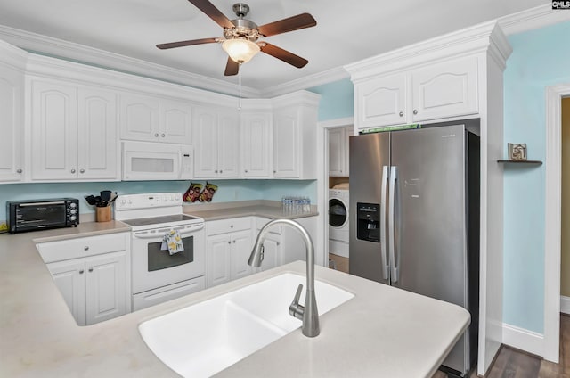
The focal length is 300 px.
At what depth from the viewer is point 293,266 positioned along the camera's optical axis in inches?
65.4

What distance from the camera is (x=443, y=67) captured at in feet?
7.19

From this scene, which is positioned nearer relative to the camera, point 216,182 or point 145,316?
point 145,316

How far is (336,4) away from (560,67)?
169cm

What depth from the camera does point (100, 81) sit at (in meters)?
2.74

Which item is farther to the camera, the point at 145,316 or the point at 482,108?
the point at 482,108

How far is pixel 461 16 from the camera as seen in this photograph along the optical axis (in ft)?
7.45

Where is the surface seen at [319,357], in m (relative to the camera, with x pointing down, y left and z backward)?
(0.45, -0.09, -0.80)

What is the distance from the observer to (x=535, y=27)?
224 cm

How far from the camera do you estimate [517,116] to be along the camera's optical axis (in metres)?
2.32

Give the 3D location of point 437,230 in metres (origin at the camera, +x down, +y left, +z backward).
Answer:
(0.28, -1.02, -2.01)

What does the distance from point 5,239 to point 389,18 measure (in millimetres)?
3316

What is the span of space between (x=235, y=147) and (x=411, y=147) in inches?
89.9

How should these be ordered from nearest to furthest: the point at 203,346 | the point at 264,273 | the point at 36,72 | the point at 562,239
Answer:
the point at 203,346 → the point at 264,273 → the point at 36,72 → the point at 562,239

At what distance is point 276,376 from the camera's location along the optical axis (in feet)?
2.39

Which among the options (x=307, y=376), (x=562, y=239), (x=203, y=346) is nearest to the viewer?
(x=307, y=376)

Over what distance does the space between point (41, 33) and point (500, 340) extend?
14.9 feet

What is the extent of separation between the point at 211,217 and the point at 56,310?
85.9 inches

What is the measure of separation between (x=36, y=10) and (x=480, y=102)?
323 cm

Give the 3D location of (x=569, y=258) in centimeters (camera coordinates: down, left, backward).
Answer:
(69, -285, -300)

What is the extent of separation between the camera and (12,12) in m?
2.21

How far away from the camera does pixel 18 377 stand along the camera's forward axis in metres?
0.71

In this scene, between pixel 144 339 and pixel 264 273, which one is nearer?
pixel 144 339
